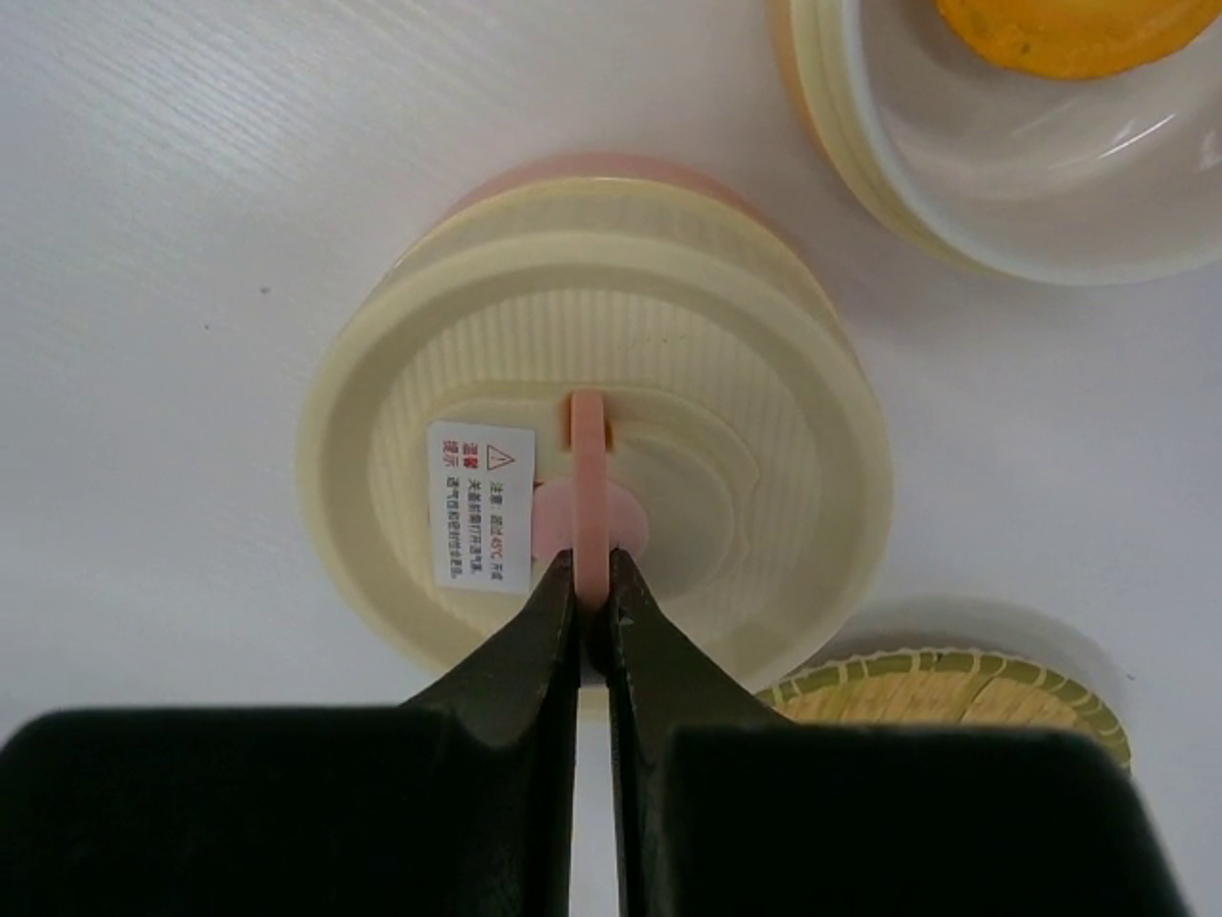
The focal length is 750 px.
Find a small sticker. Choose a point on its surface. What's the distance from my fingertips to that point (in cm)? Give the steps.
Where the fingertips would meet: pixel (592, 566), depth ≈ 14.9 cm
Small sticker: pixel (482, 467), depth ≈ 14.1 cm
Forward = object depth - fingertip depth = 14.1 - 14.9 = -0.8 cm
Right of the fingertips ≈ -2.0 cm
Down from the fingertips ≈ -2.0 cm
Total distance = sqrt(forward^2 + right^2 + down^2) = sqrt((-0.8)^2 + (-2.0)^2 + (-2.0)^2) = 2.9 cm
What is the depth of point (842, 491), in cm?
14.1
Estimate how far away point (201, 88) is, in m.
0.17
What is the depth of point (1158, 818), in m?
0.32
